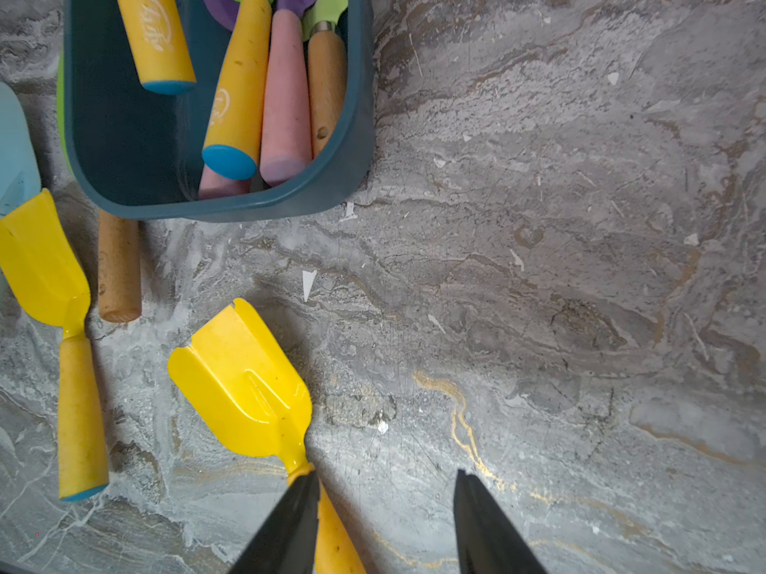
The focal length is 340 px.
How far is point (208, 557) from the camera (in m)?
0.231
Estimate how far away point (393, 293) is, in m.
0.203
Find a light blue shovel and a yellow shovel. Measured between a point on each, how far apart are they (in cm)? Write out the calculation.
Light blue shovel: at (9, 178), depth: about 27.2 cm
Yellow shovel: at (26, 236), depth: about 25.0 cm
Offset in the image plane: about 6.1 cm
Depth offset = 27.2 - 25.0 = 2.2 cm
Distance = sqrt(offset in the image plane^2 + depth offset^2) = sqrt(6.1^2 + 2.2^2) = 6.5 cm
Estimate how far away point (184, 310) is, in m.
0.241
